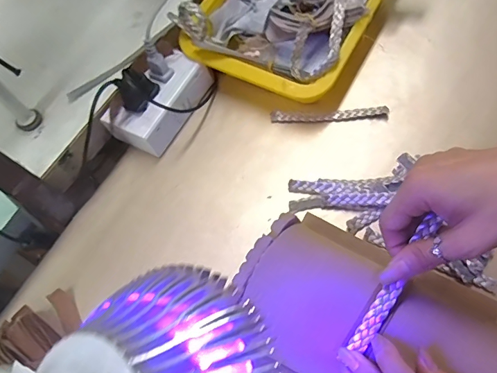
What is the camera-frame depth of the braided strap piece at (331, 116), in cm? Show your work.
Edges: (270, 118), (389, 112)
True span parallel to the image plane ≈ 13.8 cm
Span in the image = sqrt((389 - 270)^2 + (118 - 112)^2) = 119 px
Focal length ≈ 410 px
Distance from the camera = focal length * true span / span in the image = 410 * 13.8 / 119 = 47.5 cm
